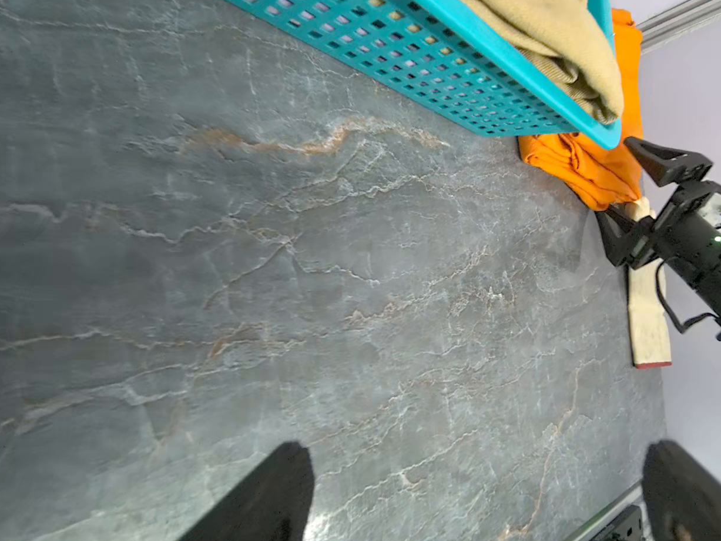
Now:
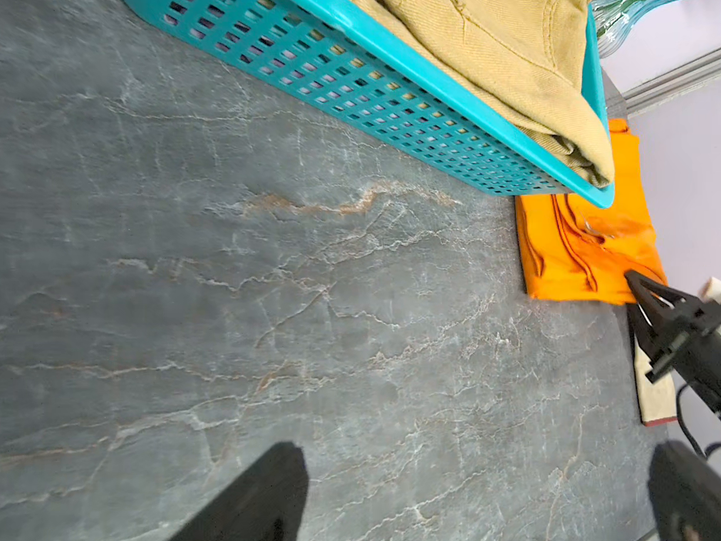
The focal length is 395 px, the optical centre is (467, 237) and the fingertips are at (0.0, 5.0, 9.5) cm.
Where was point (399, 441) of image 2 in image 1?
[382, 406]
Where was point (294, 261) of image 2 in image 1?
[249, 209]
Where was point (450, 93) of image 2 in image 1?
out of view
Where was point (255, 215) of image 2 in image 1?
[195, 153]
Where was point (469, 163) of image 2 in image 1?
[456, 95]
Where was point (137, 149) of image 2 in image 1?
[25, 64]
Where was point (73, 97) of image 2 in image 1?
out of view
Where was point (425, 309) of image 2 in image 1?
[408, 263]
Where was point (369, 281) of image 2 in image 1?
[343, 232]
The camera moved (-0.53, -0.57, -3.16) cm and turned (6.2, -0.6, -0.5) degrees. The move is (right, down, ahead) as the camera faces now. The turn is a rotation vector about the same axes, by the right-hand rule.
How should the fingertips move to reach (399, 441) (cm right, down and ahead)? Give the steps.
Match in image 1: (382, 406)
Lens distortion: small
Corrected for the turn = (382, 406) rotated by (-6.2, 0.6, 0.5) degrees = (380, 458)
Disparity in x = 380 − 399 = -19 px
Pixels from centre = 380 − 467 = -87 px
Depth = (focal length × move right − pixels from centre × move ahead) / disparity = (395 × (-0.53) − (-87) × (-3.16)) / (-19) = (-209.35 − 274.92) / (-19) = -484.27 / (-19) = 25.5 cm
Right of the camera ≈ -4.4 cm
Down from the camera ≈ 12.3 cm
From the fingertips = (right, down, depth) − fingertips = (-4.4, 12.3, 25.5) − (0.0, 5.0, 9.5) = (-4.4, 7.3, 16.0) cm
Would the fingertips close on that exact spot? no
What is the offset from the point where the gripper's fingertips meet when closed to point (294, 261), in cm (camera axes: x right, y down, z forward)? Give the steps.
Match in image 1: (249, 209)
Lens distortion: small
Corrected for the turn = (249, 209) rotated by (-6.2, 0.6, 0.5) degrees = (255, 250)
Disparity in x = 255 − 294 = -39 px
Pixels from centre = 255 − 467 = -212 px
Depth = (focal length × move right − pixels from centre × move ahead) / disparity = (395 × (-0.53) − (-212) × (-3.16)) / (-39) = (-209.35 − 669.92) / (-39) = -879.27 / (-39) = 22.5 cm
Right of the camera = (x − centre x) × depth / focal length = (294 − 467) × 22.5 / 395 = -9.9 cm
Down from the camera = (y − centre y) × depth / focal length = (261 − 237) × 22.5 / 395 = 1.4 cm
From the fingertips = (right, down, depth) − fingertips = (-9.9, 1.4, 22.5) − (0.0, 5.0, 9.5) = (-9.9, -3.6, 13.0) cm
Would the fingertips close on that exact spot? no
